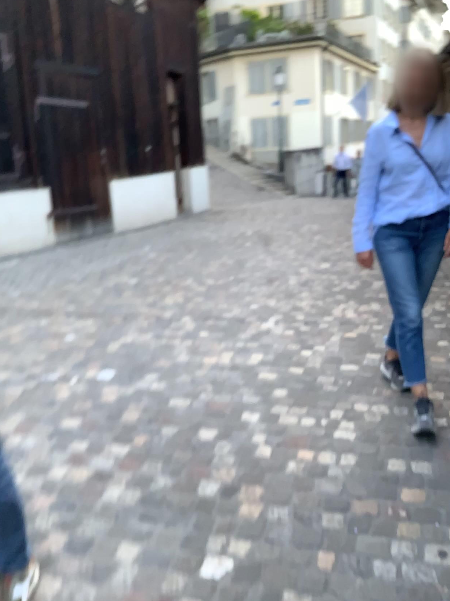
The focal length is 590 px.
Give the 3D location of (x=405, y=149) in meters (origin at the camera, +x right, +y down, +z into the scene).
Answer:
(0.82, -0.68, 2.64)

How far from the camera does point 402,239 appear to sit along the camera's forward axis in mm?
2709

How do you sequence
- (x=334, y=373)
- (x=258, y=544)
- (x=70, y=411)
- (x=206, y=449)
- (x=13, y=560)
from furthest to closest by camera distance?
(x=334, y=373) > (x=70, y=411) > (x=206, y=449) > (x=258, y=544) > (x=13, y=560)

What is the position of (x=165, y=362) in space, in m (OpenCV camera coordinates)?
(-0.37, 0.38, 3.68)

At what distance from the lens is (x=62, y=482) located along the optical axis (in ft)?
7.98

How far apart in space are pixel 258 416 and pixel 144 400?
652mm

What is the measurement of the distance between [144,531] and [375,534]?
2.62 feet

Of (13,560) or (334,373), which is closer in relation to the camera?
(13,560)

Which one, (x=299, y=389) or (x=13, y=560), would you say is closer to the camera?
(x=13, y=560)

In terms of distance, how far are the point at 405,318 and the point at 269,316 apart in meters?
1.82

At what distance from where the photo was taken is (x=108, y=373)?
354 centimetres

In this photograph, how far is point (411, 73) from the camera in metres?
2.51

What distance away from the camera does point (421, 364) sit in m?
2.85

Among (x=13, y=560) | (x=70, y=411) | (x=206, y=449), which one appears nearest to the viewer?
(x=13, y=560)

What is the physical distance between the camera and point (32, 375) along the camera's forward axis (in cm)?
356

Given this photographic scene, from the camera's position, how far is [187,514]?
2.16 metres

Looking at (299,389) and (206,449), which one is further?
(299,389)

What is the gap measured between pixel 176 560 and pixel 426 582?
779mm

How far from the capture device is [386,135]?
2679mm

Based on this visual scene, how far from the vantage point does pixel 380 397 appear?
9.74ft

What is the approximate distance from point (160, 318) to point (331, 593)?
3.02m

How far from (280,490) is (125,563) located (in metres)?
0.65

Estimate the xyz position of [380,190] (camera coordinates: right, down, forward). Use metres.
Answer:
(0.72, -0.51, 2.68)
